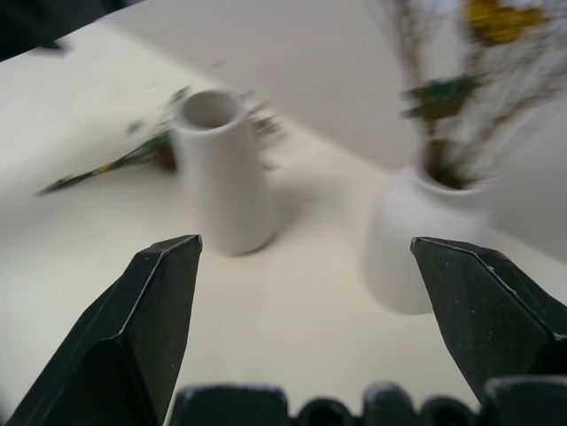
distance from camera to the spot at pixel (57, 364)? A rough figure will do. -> roughly 5 centimetres
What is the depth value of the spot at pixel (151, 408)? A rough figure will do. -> roughly 6 centimetres
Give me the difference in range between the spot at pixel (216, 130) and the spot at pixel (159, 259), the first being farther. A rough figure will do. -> roughly 17 centimetres
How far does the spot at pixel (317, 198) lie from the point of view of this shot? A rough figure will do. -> roughly 39 centimetres
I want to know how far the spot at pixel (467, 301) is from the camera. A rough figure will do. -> roughly 8 centimetres
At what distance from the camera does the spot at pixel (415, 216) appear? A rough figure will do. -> roughly 22 centimetres
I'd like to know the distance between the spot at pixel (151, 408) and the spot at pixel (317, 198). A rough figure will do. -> roughly 33 centimetres
